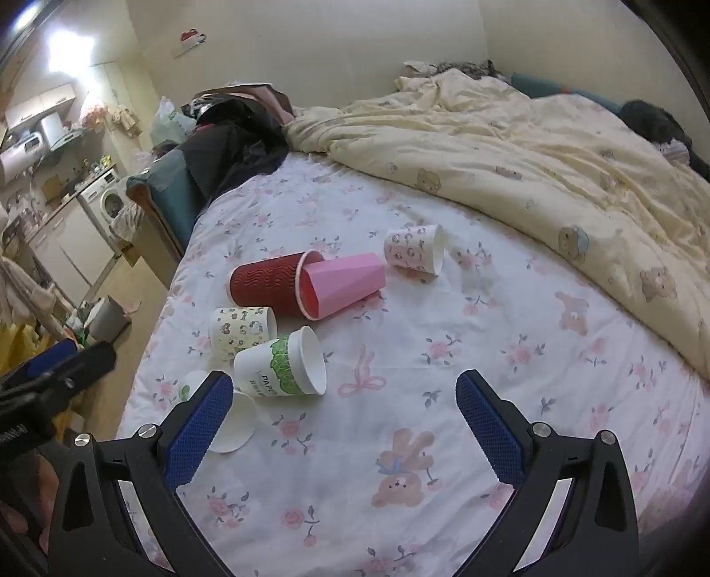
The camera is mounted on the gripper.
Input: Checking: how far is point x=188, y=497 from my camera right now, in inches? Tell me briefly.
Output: Roughly 7.9 inches from the viewpoint.
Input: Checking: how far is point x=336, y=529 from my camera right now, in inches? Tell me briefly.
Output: Roughly 6.7 inches from the viewpoint.
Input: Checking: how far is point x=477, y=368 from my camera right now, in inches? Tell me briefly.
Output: Roughly 10.1 inches from the viewpoint.
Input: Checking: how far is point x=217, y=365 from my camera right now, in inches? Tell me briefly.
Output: Roughly 12.7 inches from the viewpoint.
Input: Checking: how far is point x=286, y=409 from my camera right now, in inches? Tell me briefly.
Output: Roughly 10.8 inches from the viewpoint.
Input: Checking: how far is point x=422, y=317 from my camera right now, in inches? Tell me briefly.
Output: Roughly 12.7 inches from the viewpoint.
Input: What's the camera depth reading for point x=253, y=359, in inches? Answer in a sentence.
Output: It's 10.2 inches away.
